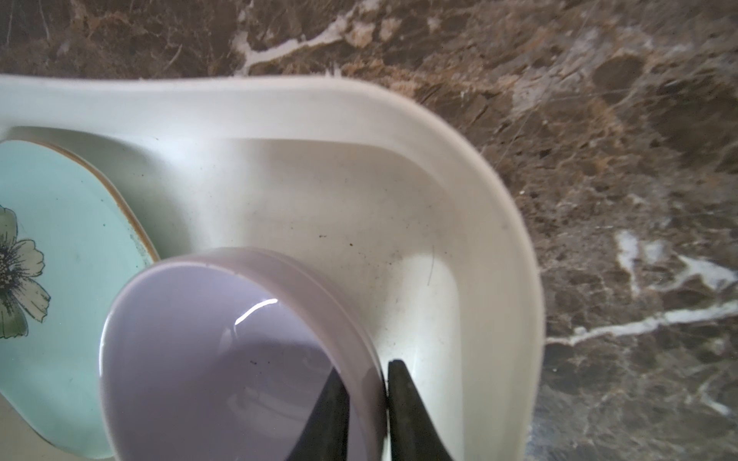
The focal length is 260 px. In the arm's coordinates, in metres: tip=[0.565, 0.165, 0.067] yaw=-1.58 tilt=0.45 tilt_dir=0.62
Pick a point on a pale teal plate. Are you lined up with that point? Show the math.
Pale teal plate: at (75, 245)
Spot straight below the gripper: (388, 321)
Offset right in the picture ≈ -0.210 m
Offset up in the picture ≈ 0.032 m
Picture right, in the arm's axes = (cos(yaw), sin(yaw)) = (cos(-1.58), sin(-1.58)) = (-0.009, -1.000)
Picture up, in the arm's axes = (-sin(yaw), cos(yaw)) = (1.000, -0.009)
Move = offset right × picture right + offset up × picture up = -0.210 × (-0.009, -1.000) + 0.032 × (1.000, -0.009) = (0.034, 0.210) m
New position = tip + move = (0.565, 0.165) + (0.034, 0.210) = (0.599, 0.375) m
Distance to move = √(0.034² + 0.210²) = 0.213 m
Lined up (within 0.02 m)? 0.213 ≥ 0.02, so no
